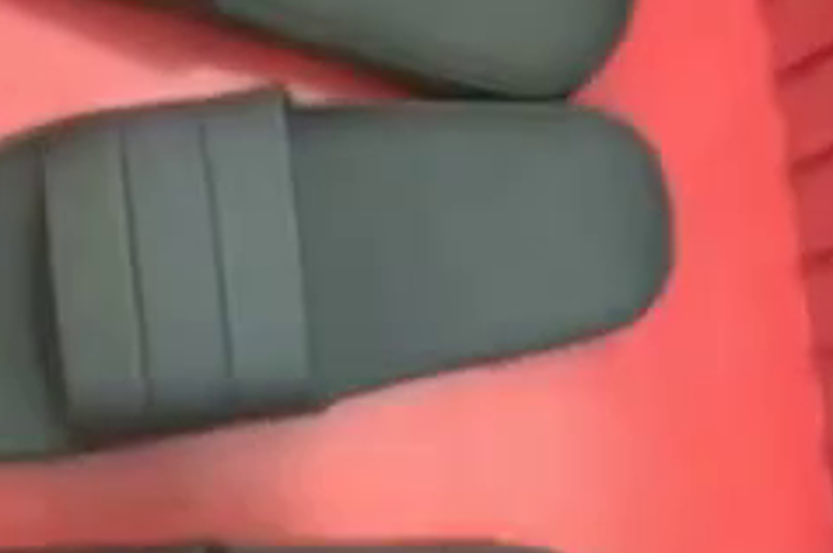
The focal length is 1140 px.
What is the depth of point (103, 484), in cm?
34.2
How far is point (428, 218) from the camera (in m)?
0.339
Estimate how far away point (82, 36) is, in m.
0.350
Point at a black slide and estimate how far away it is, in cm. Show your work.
Location: (190, 267)
Endpoints: (232, 97), (288, 411)
Apparent span = √((288 − 232)² + (411 − 97)²) = 319 px
Real span ≈ 8.5 cm
Depth = focal length × real span ÷ apparent span = 1140 × 8.5 ÷ 319 = 30.4 cm
